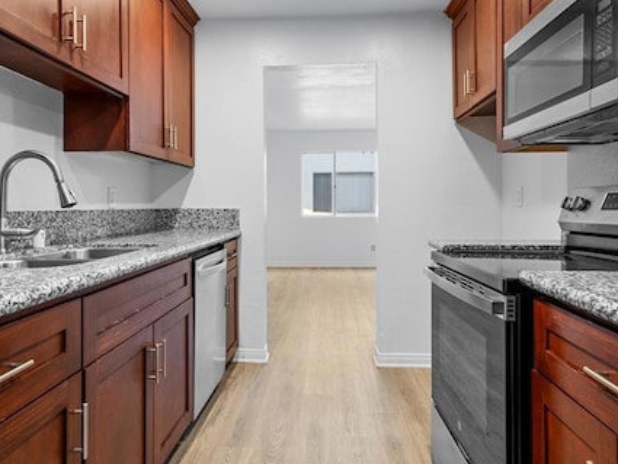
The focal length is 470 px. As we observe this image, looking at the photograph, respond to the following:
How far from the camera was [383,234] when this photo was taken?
10.5 ft

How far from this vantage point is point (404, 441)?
86.9 inches

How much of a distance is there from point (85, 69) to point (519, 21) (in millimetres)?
1819

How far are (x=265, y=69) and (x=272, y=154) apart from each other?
456 centimetres

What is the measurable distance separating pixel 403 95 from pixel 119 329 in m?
2.41

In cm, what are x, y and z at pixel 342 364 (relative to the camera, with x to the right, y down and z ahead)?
(22, 87, 321)

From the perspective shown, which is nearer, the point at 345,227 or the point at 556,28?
the point at 556,28

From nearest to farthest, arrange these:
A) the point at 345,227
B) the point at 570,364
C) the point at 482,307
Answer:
the point at 570,364, the point at 482,307, the point at 345,227

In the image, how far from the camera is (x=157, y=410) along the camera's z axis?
5.71ft

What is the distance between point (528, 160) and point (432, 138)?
630mm

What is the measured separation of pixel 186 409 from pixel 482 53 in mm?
2325

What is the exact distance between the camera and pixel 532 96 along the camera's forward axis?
5.64ft

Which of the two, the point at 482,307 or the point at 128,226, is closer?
the point at 482,307

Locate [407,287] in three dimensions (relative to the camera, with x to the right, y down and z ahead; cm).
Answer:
(66, 36, 321)

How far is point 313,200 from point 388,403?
581 cm

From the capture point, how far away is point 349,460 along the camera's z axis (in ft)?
6.72

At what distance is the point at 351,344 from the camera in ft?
12.0

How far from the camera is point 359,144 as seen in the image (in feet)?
25.5

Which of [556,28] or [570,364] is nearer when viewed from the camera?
[570,364]

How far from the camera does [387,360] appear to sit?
320 cm

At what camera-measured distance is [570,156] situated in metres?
2.16

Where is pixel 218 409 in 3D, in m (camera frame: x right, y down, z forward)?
(-0.47, 0.92, 2.50)

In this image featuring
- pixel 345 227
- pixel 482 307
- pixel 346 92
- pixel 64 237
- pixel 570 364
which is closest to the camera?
pixel 570 364
